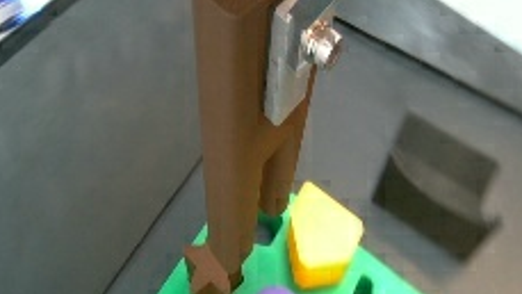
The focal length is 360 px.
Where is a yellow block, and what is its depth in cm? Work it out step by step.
Position in the image: (322, 240)
Endpoints: (290, 235), (361, 235)
Span in the image = 361 - 290 = 71 px
Real span ≈ 6.5 cm
Distance from the camera = focal length · real span / span in the image = 360 · 6.5 / 71 = 33.0 cm
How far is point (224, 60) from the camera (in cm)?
12.6
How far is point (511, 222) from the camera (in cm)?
44.2
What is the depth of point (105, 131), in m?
0.412
